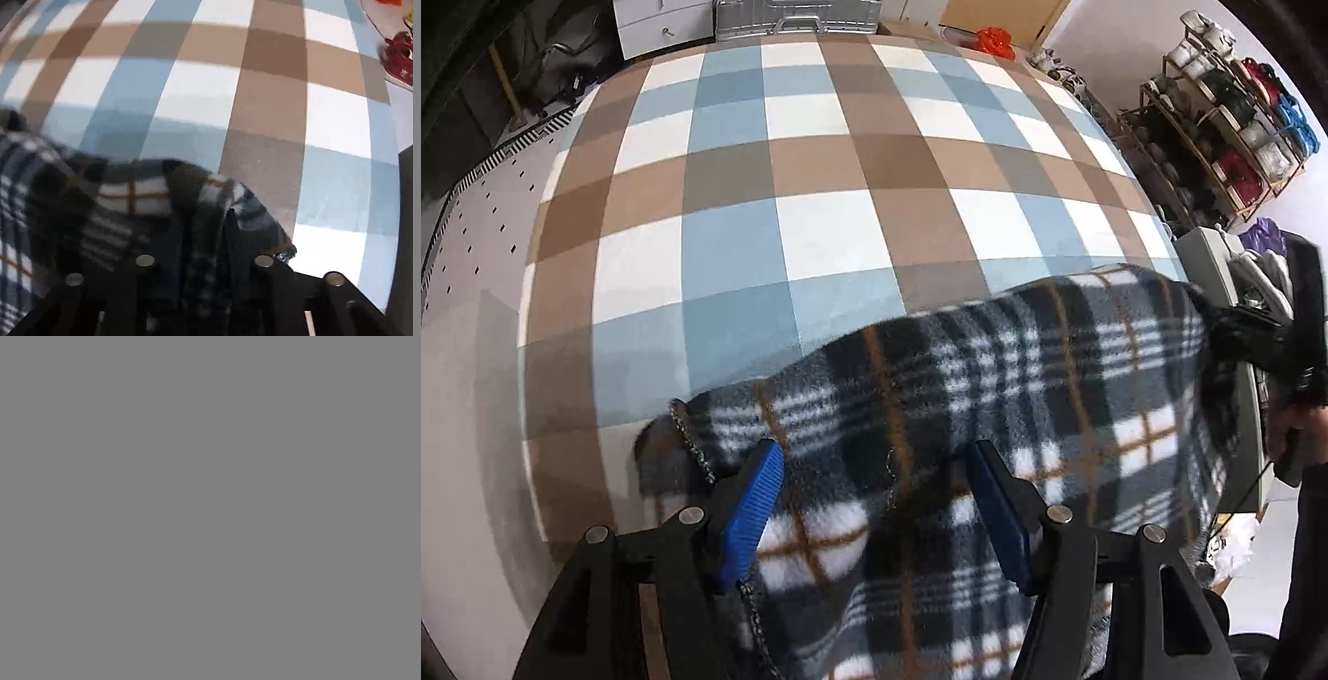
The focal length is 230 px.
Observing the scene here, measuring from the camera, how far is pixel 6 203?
118mm

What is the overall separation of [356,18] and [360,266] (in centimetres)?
25.6

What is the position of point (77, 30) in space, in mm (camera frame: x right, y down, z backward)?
(-168, -176, -232)

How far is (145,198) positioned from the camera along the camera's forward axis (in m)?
0.13

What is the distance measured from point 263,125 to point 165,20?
16.1 centimetres

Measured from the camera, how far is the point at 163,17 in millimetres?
217

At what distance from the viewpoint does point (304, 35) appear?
186mm

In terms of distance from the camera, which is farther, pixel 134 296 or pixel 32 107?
pixel 32 107

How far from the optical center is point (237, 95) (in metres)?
0.18

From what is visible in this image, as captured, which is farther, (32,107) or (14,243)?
(32,107)

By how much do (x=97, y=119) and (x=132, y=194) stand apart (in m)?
0.09

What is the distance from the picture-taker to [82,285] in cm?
6.5

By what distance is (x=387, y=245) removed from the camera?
13.5cm

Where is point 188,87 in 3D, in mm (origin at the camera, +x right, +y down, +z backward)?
(-15, -66, -185)

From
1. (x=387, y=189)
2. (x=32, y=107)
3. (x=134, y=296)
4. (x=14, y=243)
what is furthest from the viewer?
(x=32, y=107)

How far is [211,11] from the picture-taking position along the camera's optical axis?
0.21 meters

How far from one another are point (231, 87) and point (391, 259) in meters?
0.19

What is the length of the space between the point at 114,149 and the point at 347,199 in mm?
182

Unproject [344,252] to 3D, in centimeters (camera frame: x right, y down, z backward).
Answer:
(9.9, 6.2, -14.1)

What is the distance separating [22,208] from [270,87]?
0.20 meters

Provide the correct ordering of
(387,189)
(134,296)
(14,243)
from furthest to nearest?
(387,189), (14,243), (134,296)

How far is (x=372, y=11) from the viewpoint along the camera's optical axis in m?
0.77

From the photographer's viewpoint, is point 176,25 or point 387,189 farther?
point 176,25
